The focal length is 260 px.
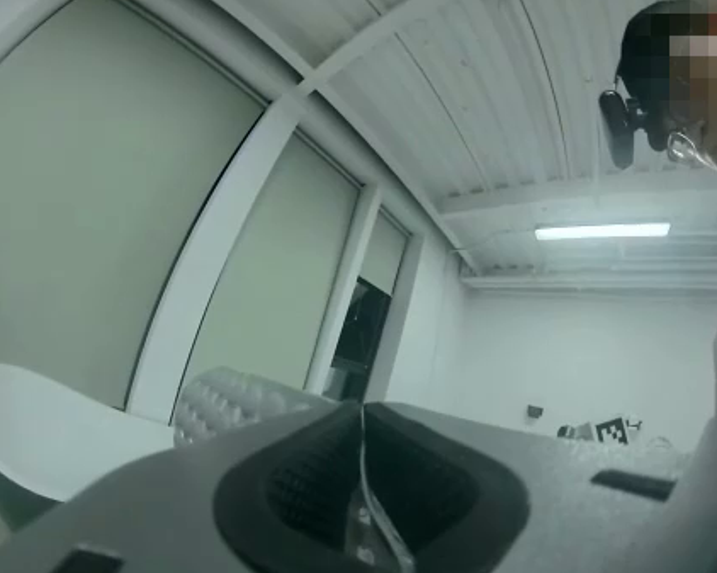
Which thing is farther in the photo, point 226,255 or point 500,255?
point 500,255

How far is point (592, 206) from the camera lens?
5.504 ft

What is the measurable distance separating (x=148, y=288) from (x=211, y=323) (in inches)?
15.66

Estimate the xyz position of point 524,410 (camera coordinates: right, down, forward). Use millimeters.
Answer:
(1804, 1376, 2376)

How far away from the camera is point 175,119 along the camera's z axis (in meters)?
1.136

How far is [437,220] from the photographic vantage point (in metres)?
2.539

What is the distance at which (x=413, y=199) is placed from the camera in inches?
96.83

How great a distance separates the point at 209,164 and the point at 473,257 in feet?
9.546

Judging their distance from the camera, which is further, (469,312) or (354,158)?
(469,312)

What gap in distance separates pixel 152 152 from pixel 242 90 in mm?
760

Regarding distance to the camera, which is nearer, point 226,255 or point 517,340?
point 226,255

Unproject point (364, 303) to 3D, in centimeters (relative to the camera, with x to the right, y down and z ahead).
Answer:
(5.4, 15.7, 234.5)

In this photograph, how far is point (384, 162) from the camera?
2141 millimetres

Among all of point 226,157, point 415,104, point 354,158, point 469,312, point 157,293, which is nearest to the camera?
point 157,293

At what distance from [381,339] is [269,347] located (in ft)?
3.833

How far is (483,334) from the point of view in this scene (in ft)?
9.705

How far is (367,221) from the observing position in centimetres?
204.1

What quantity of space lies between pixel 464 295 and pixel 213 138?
315.2 centimetres

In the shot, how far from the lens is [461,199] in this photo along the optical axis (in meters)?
2.372

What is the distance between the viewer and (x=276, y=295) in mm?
1657

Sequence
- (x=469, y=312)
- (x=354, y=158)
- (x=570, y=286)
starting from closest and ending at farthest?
(x=354, y=158) < (x=570, y=286) < (x=469, y=312)

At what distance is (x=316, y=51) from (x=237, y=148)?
33.86 inches

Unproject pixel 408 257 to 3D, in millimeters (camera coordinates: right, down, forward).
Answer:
(524, -303, 2635)
